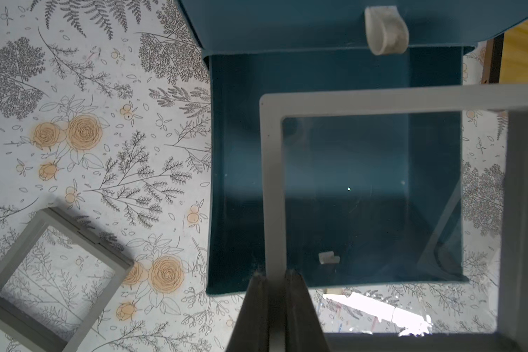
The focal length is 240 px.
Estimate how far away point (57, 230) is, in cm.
26.6
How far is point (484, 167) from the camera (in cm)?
30.5
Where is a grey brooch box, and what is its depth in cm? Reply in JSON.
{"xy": [47, 345], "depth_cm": 25.1}
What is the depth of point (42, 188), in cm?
26.8
